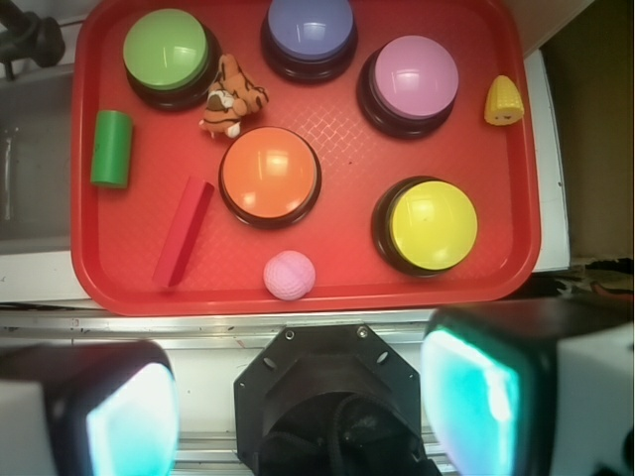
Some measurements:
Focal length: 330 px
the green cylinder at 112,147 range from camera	0.27 meters.
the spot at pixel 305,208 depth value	0.27 meters.
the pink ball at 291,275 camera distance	0.26 meters.
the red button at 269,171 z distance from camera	0.26 meters.
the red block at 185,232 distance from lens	0.27 meters.
